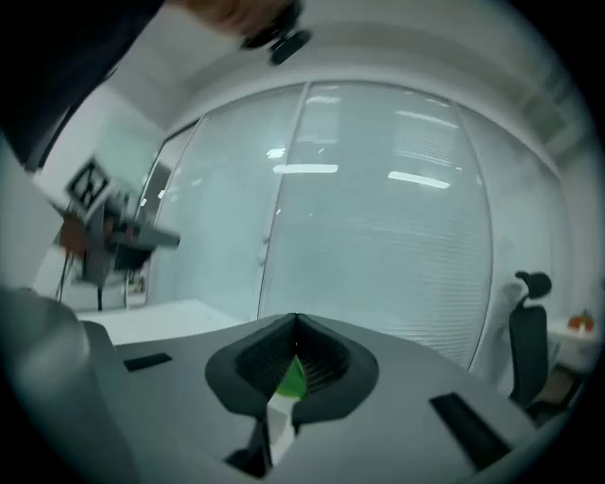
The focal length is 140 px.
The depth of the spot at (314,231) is 57.1 centimetres.
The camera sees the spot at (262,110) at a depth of 80.1 centimetres.
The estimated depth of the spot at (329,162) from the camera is 60.7 centimetres.
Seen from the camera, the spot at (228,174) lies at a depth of 74.6 centimetres.
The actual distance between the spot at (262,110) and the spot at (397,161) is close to 97.1 centimetres.
